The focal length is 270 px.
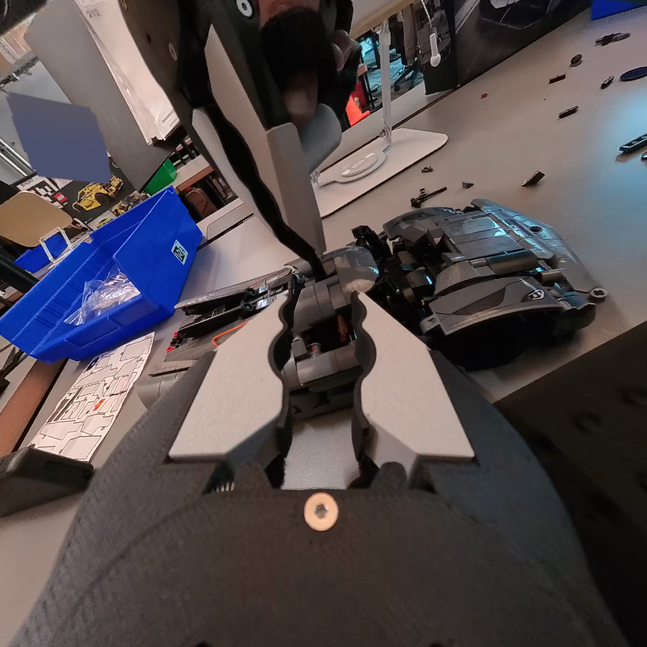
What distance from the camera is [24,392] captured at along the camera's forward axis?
374mm

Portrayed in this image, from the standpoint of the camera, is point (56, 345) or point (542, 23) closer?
point (56, 345)

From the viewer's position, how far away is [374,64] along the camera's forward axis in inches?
148.69

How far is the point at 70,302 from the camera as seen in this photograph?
17.91 inches

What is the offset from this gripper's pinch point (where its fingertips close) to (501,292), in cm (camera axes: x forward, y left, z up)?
(-1.3, -9.1, 0.0)

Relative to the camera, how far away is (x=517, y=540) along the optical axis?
49 mm

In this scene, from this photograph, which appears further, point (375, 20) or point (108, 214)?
point (108, 214)

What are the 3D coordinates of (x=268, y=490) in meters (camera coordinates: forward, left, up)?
(0.052, 0.011, -0.032)

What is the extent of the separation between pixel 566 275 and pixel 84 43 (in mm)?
573

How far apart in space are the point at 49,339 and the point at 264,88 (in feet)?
1.616

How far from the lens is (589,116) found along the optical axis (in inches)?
11.06

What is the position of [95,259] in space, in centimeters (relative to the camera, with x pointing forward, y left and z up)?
(53.3, 44.8, 12.6)

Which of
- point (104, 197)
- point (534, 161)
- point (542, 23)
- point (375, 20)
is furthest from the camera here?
point (104, 197)

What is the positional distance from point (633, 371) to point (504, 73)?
0.565 meters

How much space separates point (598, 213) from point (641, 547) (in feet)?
0.712

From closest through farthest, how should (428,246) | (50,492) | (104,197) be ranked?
(428,246)
(50,492)
(104,197)

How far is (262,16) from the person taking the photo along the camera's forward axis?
0.374ft

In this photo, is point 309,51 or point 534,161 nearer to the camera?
point 309,51

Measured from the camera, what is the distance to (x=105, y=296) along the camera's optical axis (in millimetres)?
455

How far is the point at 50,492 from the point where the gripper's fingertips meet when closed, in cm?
29.4

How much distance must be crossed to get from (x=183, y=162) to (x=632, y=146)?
262.3 cm

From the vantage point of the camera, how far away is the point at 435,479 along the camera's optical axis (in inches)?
2.28

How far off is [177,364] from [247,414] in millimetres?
136

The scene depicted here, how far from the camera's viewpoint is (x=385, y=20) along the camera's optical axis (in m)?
0.308

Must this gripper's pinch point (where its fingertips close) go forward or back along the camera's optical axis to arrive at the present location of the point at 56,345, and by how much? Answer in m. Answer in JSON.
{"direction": "forward", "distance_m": 0.219}

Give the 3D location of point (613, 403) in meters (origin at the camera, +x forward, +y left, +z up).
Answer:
(0.116, -0.124, -0.034)

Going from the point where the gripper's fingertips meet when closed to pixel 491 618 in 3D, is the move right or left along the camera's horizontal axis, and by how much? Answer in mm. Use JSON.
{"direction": "right", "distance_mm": 23}
